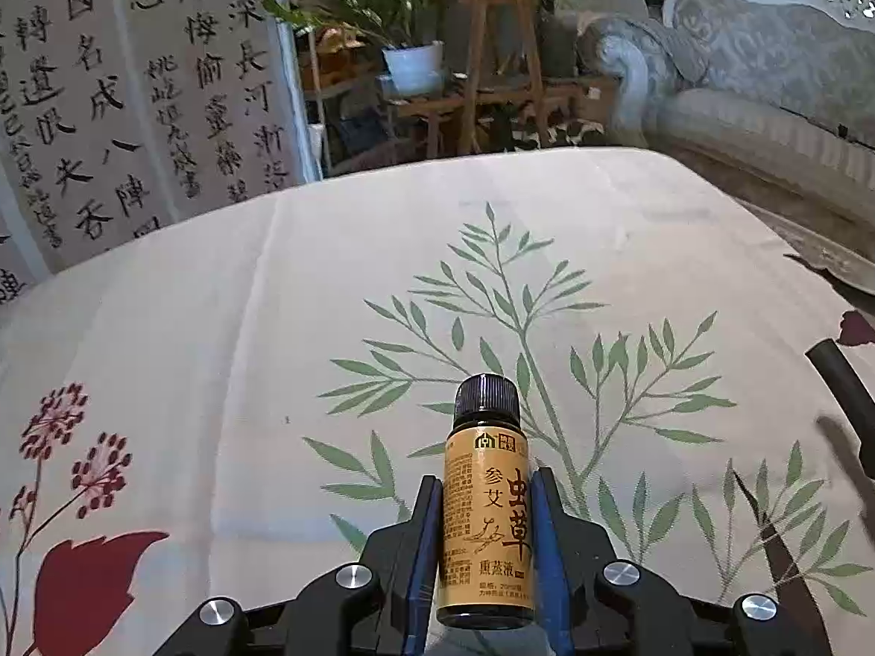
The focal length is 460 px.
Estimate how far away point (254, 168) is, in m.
0.813
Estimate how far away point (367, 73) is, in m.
1.080
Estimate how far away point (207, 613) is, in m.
0.060
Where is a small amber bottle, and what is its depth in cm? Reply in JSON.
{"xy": [485, 572], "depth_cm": 9.5}
